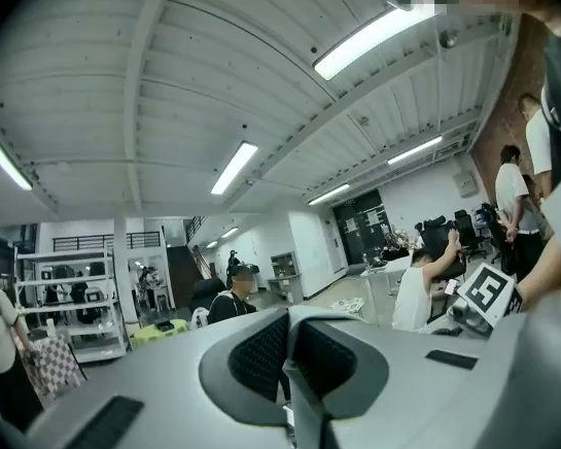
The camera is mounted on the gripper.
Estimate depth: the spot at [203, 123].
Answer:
Around 1.57 m.
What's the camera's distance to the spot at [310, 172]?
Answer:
Close to 3.30 m.
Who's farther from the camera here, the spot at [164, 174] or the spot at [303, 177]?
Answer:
I'd go with the spot at [303, 177].
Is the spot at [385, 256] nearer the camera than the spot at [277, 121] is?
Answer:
no
